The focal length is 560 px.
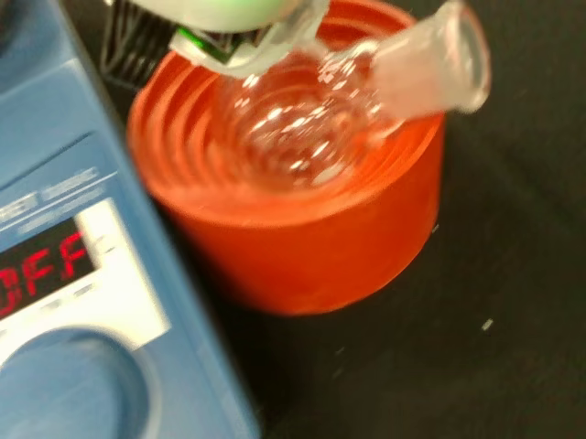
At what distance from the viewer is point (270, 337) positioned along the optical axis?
173 mm

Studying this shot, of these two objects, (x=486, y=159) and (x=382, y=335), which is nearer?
(x=382, y=335)

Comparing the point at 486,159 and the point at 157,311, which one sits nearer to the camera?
the point at 157,311

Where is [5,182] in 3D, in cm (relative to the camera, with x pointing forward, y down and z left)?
(15.0, -1.0, 7.7)

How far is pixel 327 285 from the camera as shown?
16.5 cm

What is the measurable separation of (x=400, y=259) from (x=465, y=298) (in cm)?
2.3

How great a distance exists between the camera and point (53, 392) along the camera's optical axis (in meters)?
0.121

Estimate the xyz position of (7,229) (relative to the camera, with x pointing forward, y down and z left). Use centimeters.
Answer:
(14.6, 0.2, 7.4)

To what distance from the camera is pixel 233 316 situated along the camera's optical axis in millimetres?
180

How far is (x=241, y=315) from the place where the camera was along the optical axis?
17.9 cm

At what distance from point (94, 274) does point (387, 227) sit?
78mm

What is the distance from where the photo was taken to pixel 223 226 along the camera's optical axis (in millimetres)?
144

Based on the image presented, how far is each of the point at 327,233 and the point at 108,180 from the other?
0.060m

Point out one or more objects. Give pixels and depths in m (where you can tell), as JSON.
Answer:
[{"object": "clear round-bottom flask", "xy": [302, 129]}, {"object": "red ribbed stand", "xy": [302, 247], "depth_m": 0.148}]

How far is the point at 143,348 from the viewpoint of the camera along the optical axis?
0.136 meters

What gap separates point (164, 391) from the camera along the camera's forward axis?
0.436ft

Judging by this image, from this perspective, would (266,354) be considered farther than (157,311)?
Yes

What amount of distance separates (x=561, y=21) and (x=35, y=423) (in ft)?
0.780
